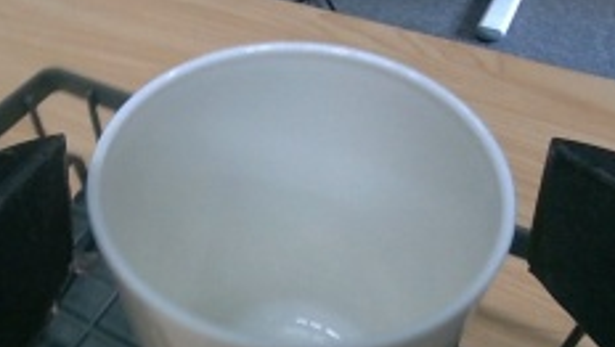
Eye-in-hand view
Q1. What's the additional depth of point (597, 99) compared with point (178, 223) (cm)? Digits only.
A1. 22.4

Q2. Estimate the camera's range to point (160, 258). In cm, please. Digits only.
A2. 12.9

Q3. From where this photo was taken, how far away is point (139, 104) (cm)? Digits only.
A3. 11.1

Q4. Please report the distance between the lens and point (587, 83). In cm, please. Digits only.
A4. 36.8

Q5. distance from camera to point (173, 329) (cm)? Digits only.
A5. 8.3

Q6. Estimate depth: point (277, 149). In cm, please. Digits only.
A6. 14.1

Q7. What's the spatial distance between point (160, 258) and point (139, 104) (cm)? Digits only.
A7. 3.8

